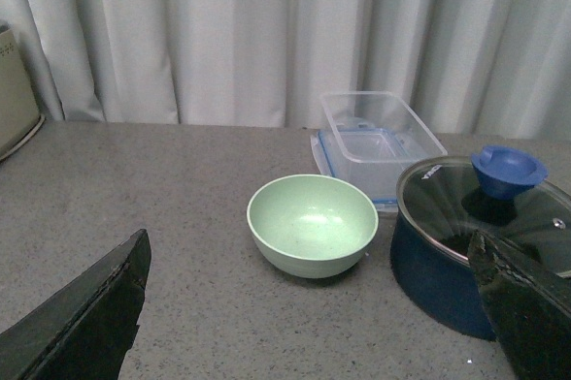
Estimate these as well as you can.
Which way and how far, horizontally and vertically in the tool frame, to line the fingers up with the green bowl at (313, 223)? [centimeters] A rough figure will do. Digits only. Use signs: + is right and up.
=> [4, -23]
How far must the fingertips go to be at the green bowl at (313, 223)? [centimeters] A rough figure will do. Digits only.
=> 36
